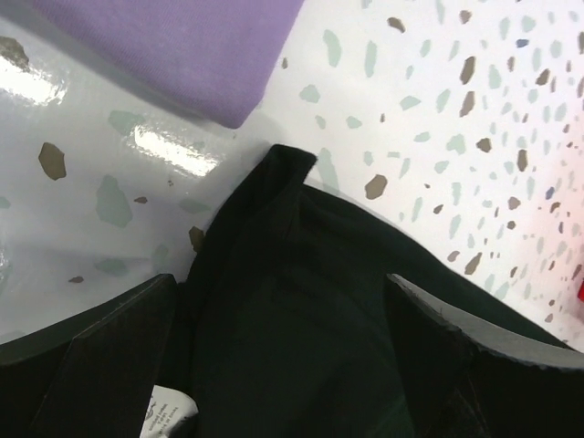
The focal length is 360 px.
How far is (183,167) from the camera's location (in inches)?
6.29

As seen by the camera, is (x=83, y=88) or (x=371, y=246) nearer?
(x=83, y=88)

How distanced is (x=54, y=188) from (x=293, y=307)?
129 millimetres

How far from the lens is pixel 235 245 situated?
17.7cm

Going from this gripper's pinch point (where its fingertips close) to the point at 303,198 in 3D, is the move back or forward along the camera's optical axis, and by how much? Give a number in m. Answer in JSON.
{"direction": "forward", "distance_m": 0.042}

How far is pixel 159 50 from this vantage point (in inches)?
4.57

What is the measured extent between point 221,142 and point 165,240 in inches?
2.04

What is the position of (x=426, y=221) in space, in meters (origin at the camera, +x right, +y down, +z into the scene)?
(0.093, 0.000, 0.257)

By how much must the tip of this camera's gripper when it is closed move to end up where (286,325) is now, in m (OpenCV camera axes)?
(0.002, 0.035, 0.055)

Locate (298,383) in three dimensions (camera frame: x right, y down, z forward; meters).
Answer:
(0.001, 0.096, 0.211)

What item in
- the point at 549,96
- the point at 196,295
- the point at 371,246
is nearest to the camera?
the point at 196,295

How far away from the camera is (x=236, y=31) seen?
128 millimetres

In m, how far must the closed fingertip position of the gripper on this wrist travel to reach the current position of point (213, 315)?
0.05

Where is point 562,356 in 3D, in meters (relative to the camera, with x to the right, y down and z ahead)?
(0.048, 0.025, 0.064)

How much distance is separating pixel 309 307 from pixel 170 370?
8.1cm

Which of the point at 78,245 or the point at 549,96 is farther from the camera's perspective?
the point at 549,96

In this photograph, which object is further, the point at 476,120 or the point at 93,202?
the point at 476,120

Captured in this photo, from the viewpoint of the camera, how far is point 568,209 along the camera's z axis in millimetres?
380

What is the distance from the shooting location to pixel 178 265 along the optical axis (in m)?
0.17

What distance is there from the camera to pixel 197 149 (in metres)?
0.16

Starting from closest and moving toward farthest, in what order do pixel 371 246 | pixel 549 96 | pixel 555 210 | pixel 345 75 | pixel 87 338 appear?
pixel 87 338, pixel 345 75, pixel 371 246, pixel 549 96, pixel 555 210

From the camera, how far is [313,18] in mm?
178

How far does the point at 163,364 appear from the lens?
16.9 cm

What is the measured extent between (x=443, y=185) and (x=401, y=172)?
0.05m

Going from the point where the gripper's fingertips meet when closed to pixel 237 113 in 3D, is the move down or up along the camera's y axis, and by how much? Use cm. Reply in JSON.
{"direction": "up", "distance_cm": 6.6}

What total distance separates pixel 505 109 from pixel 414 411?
0.26m

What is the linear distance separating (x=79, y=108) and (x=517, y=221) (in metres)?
0.35
